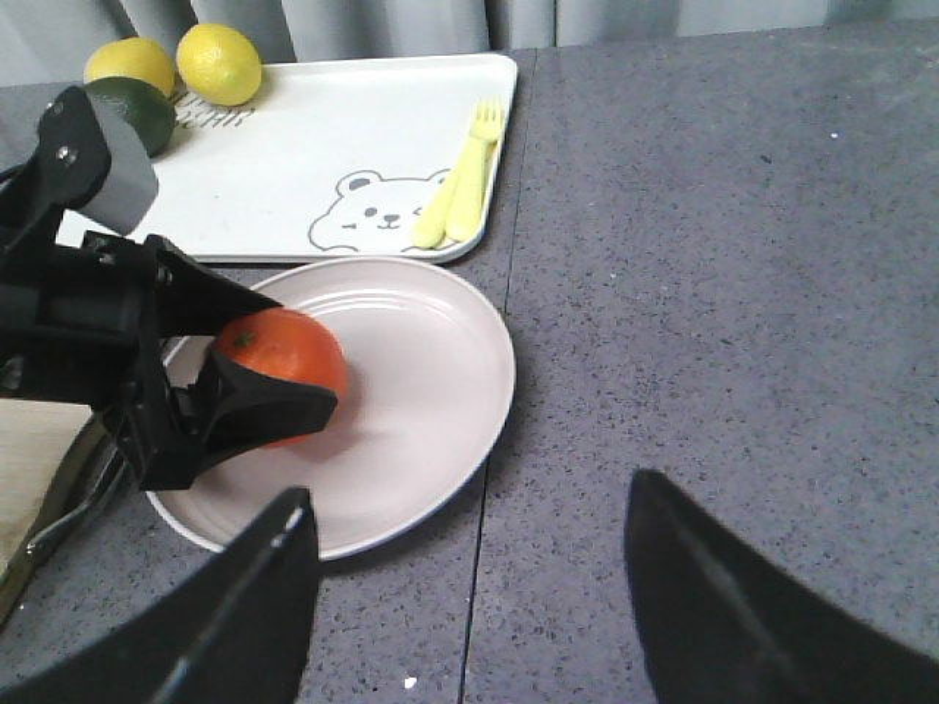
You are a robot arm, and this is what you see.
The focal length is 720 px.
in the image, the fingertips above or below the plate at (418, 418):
below
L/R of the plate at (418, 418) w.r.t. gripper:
left
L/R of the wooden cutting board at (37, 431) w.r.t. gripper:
left
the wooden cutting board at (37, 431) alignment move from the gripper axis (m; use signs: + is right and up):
-0.238, -0.118
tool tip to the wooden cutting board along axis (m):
0.254
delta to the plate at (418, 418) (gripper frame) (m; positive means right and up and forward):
-0.029, -0.105, 0.245
